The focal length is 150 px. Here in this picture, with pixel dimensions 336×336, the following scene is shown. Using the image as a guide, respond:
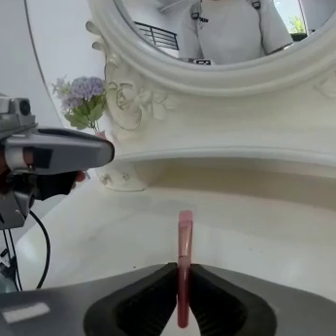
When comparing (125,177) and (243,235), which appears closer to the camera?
(243,235)

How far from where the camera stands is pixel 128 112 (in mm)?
363

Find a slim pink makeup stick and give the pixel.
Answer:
(184, 240)

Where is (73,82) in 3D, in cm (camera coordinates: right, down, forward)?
(-22.5, -21.0, 30.9)

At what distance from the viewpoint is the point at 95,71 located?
0.36 m

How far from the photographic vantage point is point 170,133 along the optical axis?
332mm

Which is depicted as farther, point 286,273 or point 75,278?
point 75,278

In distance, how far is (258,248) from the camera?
0.13 metres

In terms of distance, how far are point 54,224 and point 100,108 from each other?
34.0 cm

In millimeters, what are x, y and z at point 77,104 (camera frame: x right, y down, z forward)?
(-228, -166, 343)

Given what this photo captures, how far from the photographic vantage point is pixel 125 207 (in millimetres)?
285

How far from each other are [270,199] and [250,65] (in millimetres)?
200

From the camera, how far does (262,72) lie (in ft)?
0.57

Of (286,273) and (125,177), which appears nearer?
(286,273)

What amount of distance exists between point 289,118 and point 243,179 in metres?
0.13

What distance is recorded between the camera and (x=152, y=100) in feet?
1.04

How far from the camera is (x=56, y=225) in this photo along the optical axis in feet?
1.06

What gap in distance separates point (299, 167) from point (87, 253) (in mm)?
394
